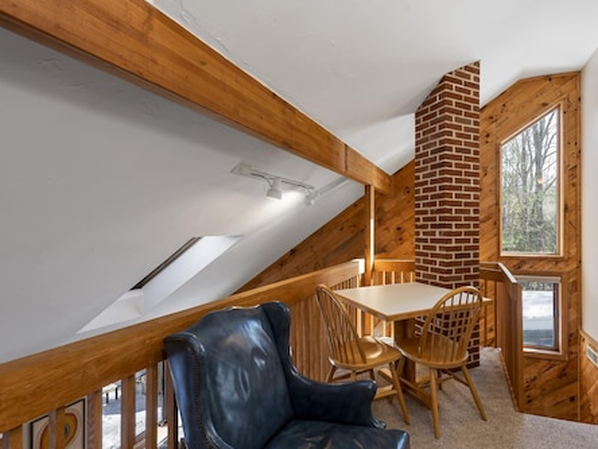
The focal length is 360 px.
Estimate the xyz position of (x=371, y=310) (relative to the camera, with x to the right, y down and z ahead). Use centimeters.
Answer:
(47, 55, 226)

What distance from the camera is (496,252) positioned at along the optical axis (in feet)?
15.1

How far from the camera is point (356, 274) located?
379cm

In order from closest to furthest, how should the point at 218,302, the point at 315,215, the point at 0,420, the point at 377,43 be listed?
the point at 0,420 → the point at 218,302 → the point at 377,43 → the point at 315,215

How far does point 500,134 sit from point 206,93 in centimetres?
448

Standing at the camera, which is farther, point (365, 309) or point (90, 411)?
point (365, 309)

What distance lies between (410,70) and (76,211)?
2.27m

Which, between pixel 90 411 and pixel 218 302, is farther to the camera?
pixel 218 302

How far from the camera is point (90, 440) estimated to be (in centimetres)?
121

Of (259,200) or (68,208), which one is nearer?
(68,208)

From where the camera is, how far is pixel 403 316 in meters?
2.12

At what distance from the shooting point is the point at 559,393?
4069 mm

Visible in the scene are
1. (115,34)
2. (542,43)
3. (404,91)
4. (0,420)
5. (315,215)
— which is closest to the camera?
(0,420)

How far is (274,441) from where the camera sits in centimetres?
149

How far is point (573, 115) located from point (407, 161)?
7.20 feet

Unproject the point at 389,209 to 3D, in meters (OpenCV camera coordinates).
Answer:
(1.35, -0.21, 5.16)

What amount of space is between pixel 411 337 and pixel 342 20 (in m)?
2.13

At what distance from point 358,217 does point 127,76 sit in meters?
4.43

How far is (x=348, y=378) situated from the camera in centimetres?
281

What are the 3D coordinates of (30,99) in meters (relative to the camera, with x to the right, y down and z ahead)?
(-0.85, -0.40, 1.32)

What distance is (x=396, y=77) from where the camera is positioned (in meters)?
2.55

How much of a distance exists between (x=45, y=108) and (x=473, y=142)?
3107 mm

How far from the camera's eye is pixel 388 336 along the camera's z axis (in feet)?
12.6
